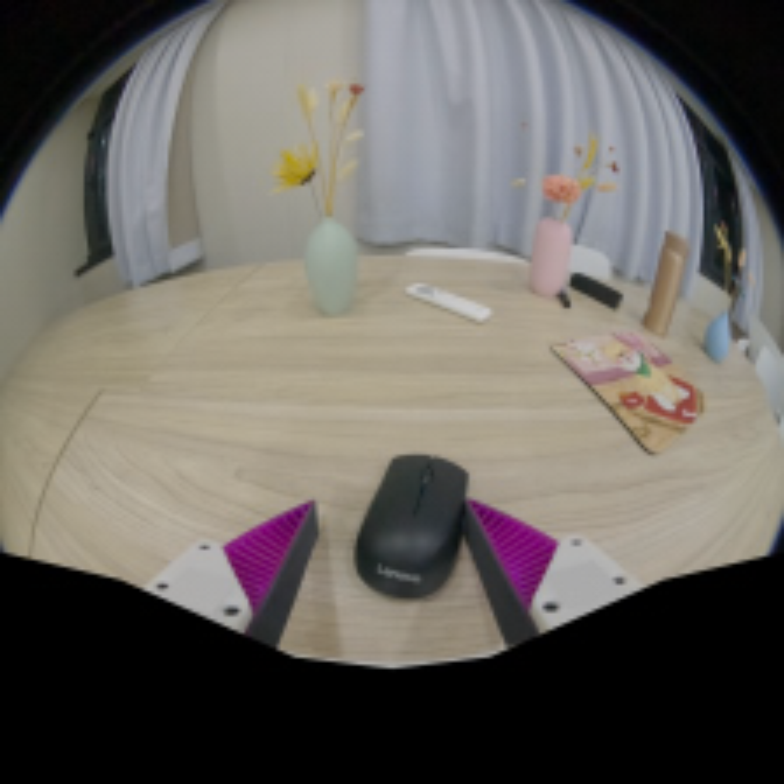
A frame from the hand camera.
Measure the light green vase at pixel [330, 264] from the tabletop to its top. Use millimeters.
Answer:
roughly 125 millimetres
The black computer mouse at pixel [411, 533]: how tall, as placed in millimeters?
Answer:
roughly 38 millimetres
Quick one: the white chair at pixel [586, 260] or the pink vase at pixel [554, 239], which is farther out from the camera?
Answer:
the white chair
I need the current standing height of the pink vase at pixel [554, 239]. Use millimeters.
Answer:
roughly 141 millimetres
